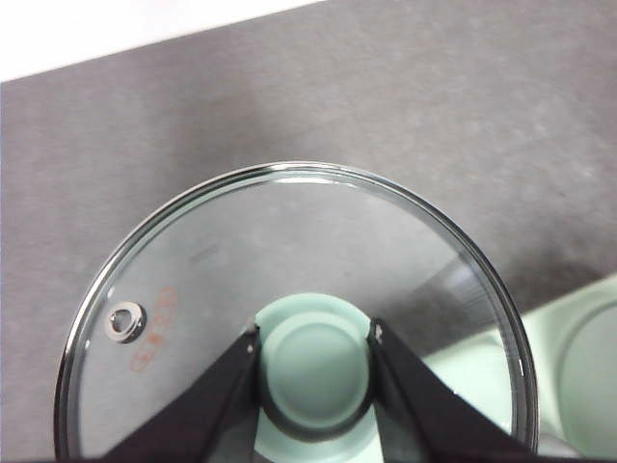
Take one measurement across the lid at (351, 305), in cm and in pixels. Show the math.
Physical size ≈ 14.6 cm
Edge pixels: (78, 312), (510, 301)
Apparent size = √((510 - 78)² + (312 - 301)²) = 432 px
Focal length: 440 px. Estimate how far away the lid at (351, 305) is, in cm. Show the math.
Depth = focal length × physical size / apparent size = 440 × 14.6 / 432 = 14.9 cm
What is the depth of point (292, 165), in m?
0.17
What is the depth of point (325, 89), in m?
0.44
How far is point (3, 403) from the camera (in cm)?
32.5
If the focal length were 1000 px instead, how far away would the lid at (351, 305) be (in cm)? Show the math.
Depth = focal length × physical size / apparent size = 1000 × 14.6 / 432 = 33.8 cm
